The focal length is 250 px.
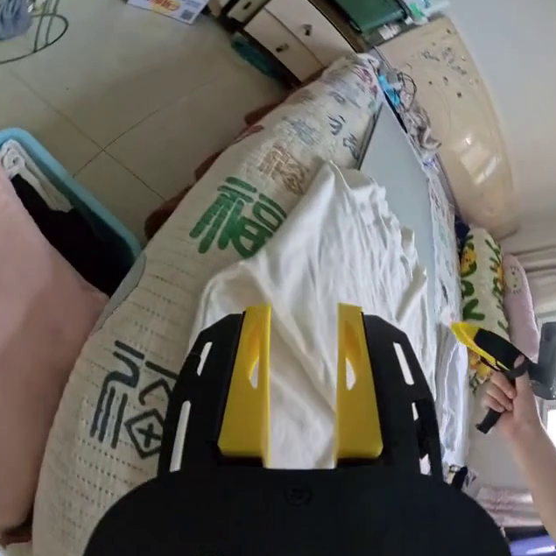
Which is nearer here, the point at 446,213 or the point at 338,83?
the point at 338,83

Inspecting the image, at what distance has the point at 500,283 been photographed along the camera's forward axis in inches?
52.23

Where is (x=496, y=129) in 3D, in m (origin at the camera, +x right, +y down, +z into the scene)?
(1.691, -1.266, 1.266)

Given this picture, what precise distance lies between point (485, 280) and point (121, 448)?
1.928m

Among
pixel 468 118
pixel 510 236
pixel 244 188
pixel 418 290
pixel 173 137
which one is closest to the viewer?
pixel 244 188

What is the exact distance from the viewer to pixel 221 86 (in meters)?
0.939

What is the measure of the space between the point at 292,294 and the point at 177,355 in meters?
0.132

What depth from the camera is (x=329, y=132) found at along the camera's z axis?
48.7 cm

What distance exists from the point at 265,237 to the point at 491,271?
72.55 inches

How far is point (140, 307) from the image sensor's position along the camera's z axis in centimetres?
19.8

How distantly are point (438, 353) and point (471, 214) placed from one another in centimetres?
197.9

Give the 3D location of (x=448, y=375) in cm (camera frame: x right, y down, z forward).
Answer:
(58.4, 32.6, 67.0)

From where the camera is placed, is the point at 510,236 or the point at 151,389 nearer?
the point at 151,389

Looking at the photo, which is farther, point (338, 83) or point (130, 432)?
point (338, 83)

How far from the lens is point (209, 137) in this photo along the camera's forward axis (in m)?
0.839

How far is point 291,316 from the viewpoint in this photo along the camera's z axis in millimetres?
252

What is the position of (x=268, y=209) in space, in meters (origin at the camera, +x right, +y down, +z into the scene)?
(-0.013, -0.085, 0.302)

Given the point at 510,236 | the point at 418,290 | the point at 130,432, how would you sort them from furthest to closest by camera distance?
the point at 510,236, the point at 418,290, the point at 130,432

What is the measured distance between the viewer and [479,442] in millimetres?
1171

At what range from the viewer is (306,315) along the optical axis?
265 mm

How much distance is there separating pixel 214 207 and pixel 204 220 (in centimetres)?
2.3

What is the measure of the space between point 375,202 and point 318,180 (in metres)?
0.146

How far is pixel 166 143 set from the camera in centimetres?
72.4
